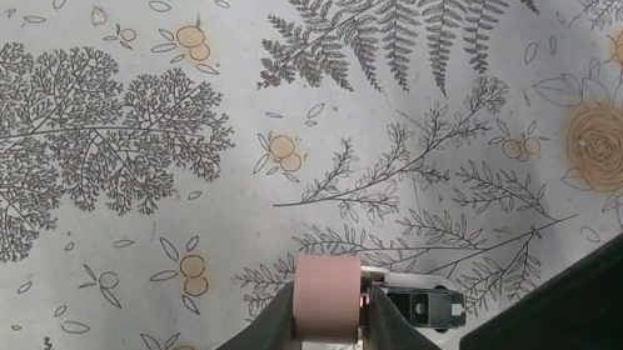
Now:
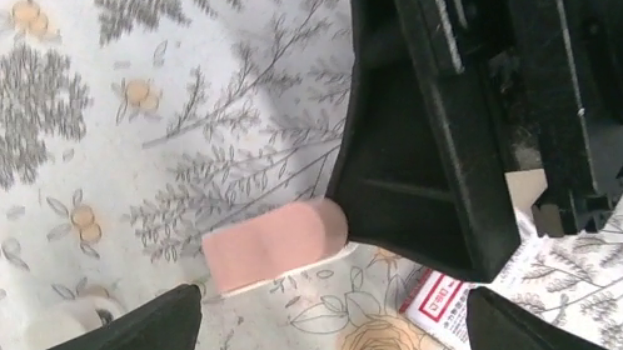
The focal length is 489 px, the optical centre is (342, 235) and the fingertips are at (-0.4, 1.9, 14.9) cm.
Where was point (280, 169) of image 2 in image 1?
[408, 266]
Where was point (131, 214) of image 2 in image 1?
[244, 276]
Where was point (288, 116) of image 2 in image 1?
[427, 213]
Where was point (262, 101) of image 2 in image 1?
[404, 190]
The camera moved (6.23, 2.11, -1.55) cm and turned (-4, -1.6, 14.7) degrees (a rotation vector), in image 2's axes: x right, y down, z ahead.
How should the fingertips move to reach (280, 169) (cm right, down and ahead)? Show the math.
Match in image 1: (408, 266)
Lens distortion: small
Corrected for the turn = (408, 266) rotated by (4, 1.6, -14.7) degrees = (423, 213)
Parallax in x = 423 - 280 = 143 px
Pixels from centre = 423 - 342 = 81 px
Depth = (focal length × move right - pixels from centre × move ahead) / parallax = (489 × 6.23 - 81 × (-1.55)) / 143 = (3046.47 - (-125.55)) / 143 = 3172.02 / 143 = 22.2 cm
Right of the camera = (x - centre x) × depth / focal length = (280 - 342) × 22.2 / 489 = -2.8 cm
Down from the camera = (y - centre y) × depth / focal length = (169 - 235) × 22.2 / 489 = -3.0 cm
Offset = (right, down, depth) - fingertips = (-2.8, -3.0, 22.2) - (-0.4, 1.9, 14.9) = (-2.4, -4.9, 7.3) cm
Between the fingers? no
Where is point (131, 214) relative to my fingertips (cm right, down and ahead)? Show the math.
Match in image 1: (244, 276)
Lens distortion: small
Corrected for the turn = (244, 276) rotated by (4, 1.6, -14.7) degrees = (268, 264)
Parallax in x = 268 - 131 = 137 px
Pixels from centre = 268 - 342 = -74 px
Depth = (focal length × move right - pixels from centre × move ahead) / parallax = (489 × 6.23 - (-74) × (-1.55)) / 137 = (3046.47 - 114.7) / 137 = 2931.77 / 137 = 21.4 cm
Right of the camera = (x - centre x) × depth / focal length = (131 - 342) × 21.4 / 489 = -9.2 cm
Down from the camera = (y - centre y) × depth / focal length = (214 - 235) × 21.4 / 489 = -0.9 cm
Offset = (right, down, depth) - fingertips = (-9.2, -0.9, 21.4) - (-0.4, 1.9, 14.9) = (-8.8, -2.8, 6.5) cm
Between the fingers? no
